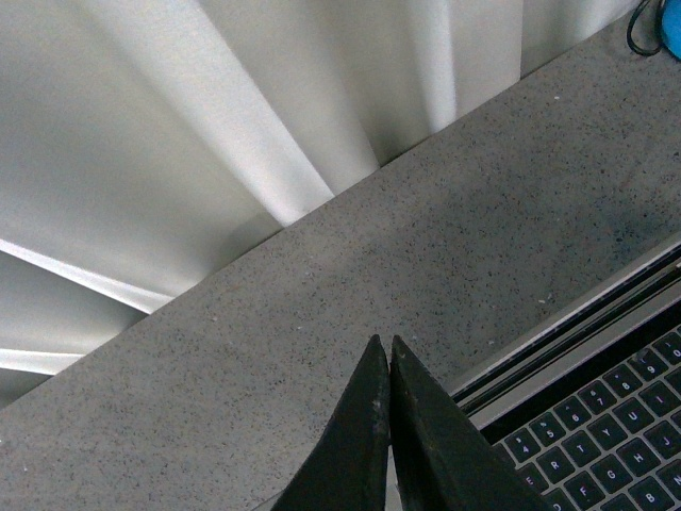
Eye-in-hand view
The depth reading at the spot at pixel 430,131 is 42.1 cm.
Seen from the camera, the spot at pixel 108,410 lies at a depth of 39.9 cm.
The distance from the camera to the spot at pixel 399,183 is 40.3 cm.
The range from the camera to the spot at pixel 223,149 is 32.2 cm.
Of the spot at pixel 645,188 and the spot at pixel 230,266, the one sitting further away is the spot at pixel 230,266.
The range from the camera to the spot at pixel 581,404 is 27.3 cm.
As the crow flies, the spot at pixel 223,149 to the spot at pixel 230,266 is 13.9 cm.
